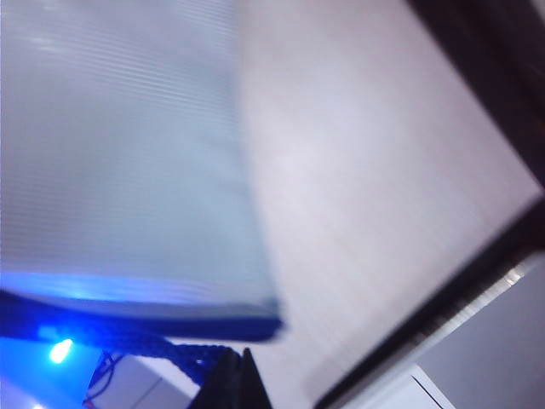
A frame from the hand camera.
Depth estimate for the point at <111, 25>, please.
244 mm
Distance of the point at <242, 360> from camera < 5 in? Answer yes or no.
yes
